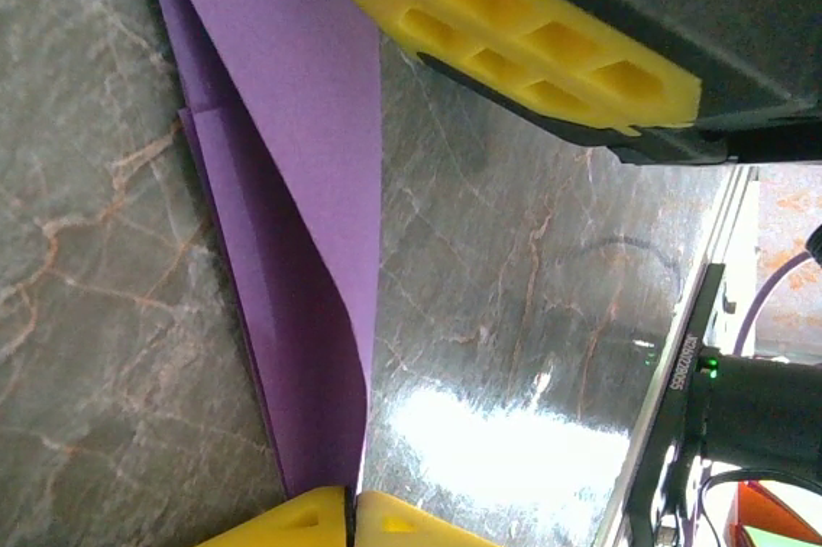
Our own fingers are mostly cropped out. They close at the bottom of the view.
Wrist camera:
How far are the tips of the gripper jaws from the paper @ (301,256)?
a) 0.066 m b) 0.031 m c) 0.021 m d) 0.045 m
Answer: d
